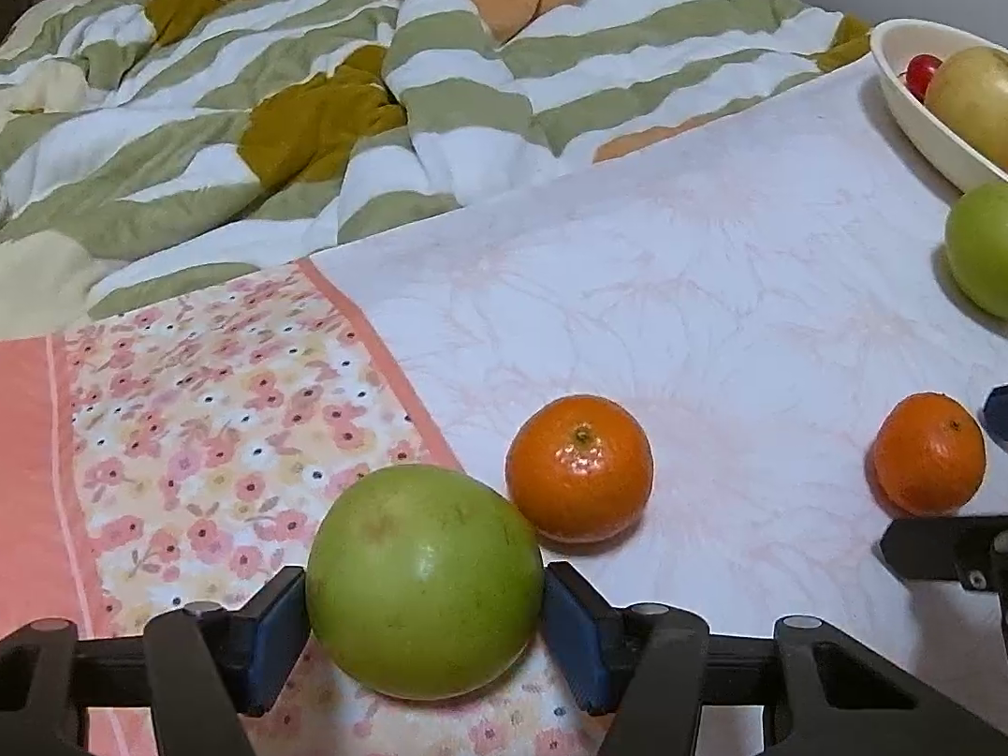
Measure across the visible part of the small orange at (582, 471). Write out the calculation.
Real size ~ 3.8 cm
Opposite edges: (536, 413), (628, 530)
Size in the image = sqrt((628 - 536)**2 + (530 - 413)**2) = 149 px
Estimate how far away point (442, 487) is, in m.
0.140
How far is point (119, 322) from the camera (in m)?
0.265
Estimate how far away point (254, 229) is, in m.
0.545
